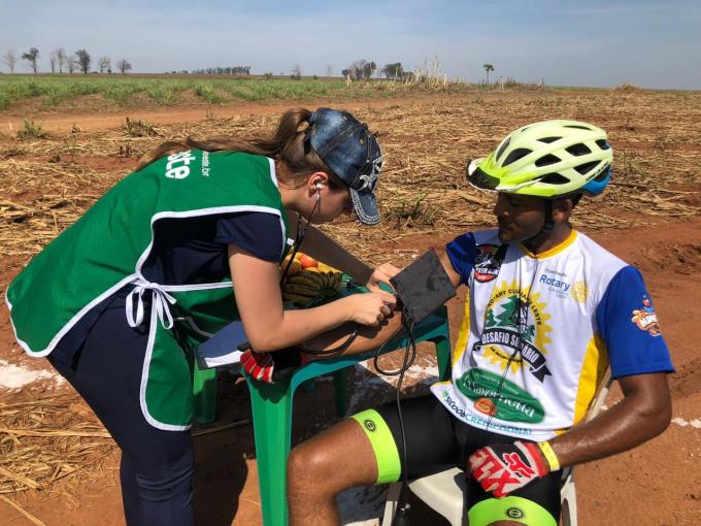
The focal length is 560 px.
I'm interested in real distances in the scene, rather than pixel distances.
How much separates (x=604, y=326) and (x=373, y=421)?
0.90m

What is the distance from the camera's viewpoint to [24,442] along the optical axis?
3125 mm

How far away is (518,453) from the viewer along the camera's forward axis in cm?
184

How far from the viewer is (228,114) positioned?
1922 cm

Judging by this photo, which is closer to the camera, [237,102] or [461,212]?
[461,212]

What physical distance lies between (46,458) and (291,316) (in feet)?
6.56

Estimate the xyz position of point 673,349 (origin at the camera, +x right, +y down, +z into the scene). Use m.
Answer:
(2.29, 0.61, 3.98)

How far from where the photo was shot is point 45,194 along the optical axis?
722 centimetres

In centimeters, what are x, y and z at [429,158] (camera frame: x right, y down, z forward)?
(136, -181, 974)

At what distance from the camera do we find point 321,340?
7.67 feet

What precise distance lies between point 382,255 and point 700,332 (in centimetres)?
272

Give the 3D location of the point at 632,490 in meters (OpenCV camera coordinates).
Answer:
(1.39, 1.12, 2.79)

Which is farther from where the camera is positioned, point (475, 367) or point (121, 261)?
point (475, 367)

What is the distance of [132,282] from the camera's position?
185 centimetres

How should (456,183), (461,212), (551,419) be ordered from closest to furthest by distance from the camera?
(551,419)
(461,212)
(456,183)

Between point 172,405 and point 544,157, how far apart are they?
1.62m

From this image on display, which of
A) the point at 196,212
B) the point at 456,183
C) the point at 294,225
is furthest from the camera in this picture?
the point at 456,183

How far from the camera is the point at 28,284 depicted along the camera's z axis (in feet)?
6.52

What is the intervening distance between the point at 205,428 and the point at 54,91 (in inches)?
951

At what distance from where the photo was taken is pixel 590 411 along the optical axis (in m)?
2.06

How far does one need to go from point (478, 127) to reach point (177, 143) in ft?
42.7

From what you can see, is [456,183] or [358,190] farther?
[456,183]

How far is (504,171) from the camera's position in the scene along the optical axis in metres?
2.13
